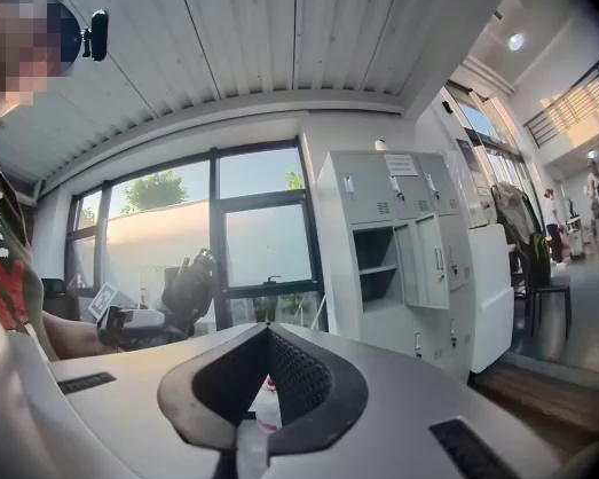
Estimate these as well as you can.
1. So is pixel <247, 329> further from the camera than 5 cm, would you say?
Yep
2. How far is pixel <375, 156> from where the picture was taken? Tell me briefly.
Estimated at 97 cm.
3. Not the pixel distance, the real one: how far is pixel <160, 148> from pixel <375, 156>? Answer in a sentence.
The distance is about 200 cm.
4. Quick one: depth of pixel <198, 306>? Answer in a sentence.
It's roughly 25 cm from the lens.
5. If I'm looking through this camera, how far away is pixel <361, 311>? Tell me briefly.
Looks like 82 cm.
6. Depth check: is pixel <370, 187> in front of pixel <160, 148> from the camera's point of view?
Yep
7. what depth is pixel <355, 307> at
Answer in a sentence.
It's about 84 cm away.
